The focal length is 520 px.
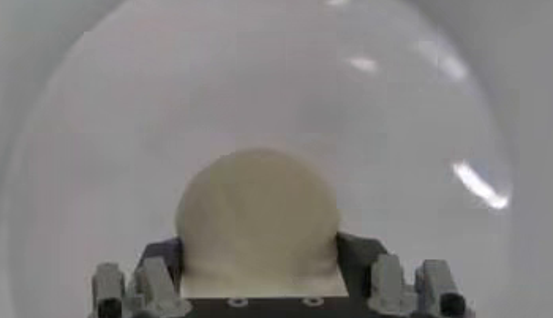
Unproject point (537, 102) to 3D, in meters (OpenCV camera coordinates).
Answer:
(0.185, -0.041, 0.380)

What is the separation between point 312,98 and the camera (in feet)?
1.077

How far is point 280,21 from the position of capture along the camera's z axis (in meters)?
0.310

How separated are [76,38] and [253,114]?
11.4 centimetres

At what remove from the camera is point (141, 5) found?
27.7cm

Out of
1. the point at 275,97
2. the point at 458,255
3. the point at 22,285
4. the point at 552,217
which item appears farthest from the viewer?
the point at 552,217

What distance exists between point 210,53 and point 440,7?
163 mm

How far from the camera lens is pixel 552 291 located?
0.397 metres

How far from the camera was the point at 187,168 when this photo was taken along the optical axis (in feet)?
1.020

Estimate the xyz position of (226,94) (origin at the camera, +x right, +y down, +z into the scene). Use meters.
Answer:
(-0.031, -0.039, 0.313)

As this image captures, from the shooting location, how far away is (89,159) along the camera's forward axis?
28.8cm

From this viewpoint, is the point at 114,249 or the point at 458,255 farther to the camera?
the point at 458,255

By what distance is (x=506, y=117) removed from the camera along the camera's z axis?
0.375 m

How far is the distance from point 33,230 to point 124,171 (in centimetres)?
5.8

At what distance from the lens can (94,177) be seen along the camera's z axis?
11.46 inches

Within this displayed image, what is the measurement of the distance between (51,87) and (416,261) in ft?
0.825

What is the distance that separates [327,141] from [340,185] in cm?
3.0

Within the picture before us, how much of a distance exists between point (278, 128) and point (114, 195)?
107 millimetres

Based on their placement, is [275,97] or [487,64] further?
[487,64]

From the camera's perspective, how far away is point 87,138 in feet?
0.937

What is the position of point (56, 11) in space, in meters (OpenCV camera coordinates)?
(-0.129, -0.085, 0.290)

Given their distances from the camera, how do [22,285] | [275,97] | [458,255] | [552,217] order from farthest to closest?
[552,217] → [458,255] → [275,97] → [22,285]

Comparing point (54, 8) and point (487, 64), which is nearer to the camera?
point (54, 8)
